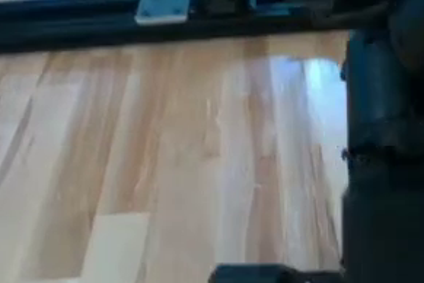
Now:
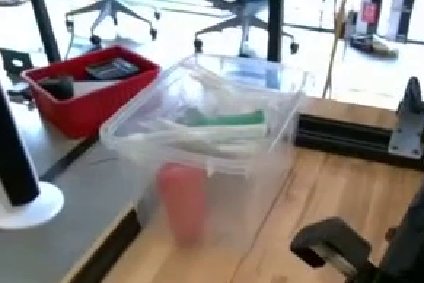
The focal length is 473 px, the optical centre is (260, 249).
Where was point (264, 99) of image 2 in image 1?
out of view
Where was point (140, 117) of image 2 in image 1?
out of view
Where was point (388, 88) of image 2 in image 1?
out of view
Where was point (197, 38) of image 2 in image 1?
out of view
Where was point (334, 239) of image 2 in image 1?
moved
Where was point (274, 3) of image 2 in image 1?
out of view
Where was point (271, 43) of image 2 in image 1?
out of view
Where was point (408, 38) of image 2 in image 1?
out of view
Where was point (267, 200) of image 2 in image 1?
out of view
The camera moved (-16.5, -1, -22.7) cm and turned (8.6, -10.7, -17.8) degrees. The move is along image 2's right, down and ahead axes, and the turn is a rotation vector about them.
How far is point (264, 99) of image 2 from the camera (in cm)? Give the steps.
In image 1: out of view, so can't triangulate
Depth ≈ 54.3 cm
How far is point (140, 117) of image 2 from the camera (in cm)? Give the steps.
In image 1: out of view, so can't triangulate
Depth ≈ 51.6 cm
